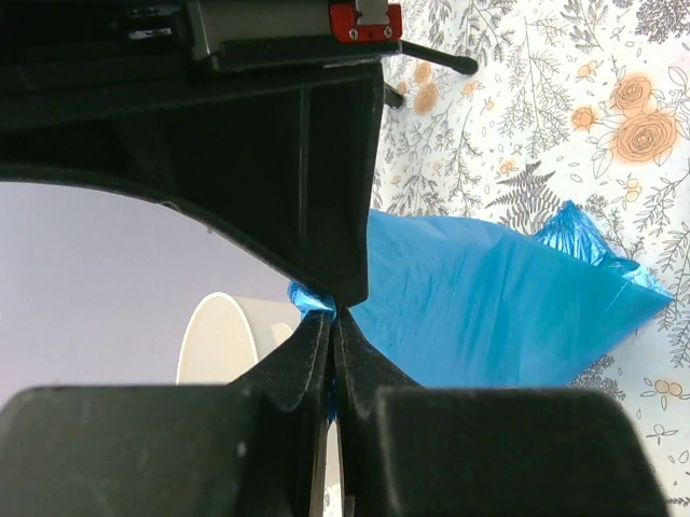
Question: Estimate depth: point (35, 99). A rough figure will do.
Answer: Roughly 7 cm from the viewpoint.

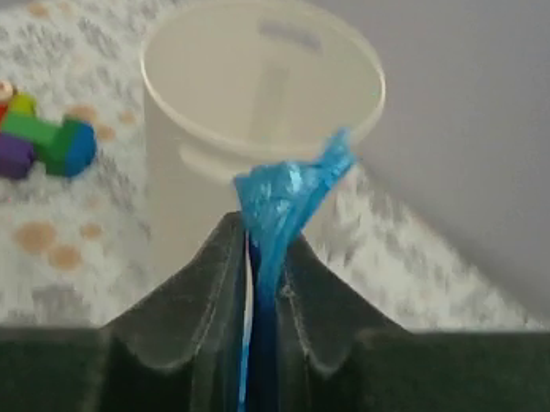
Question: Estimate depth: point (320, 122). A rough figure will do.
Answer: Roughly 59 cm from the viewpoint.

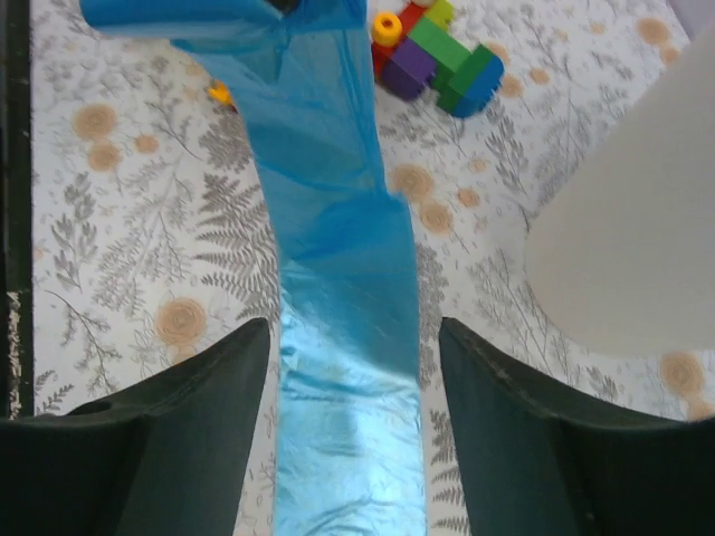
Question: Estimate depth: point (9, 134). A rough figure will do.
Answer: Roughly 41 cm from the viewpoint.

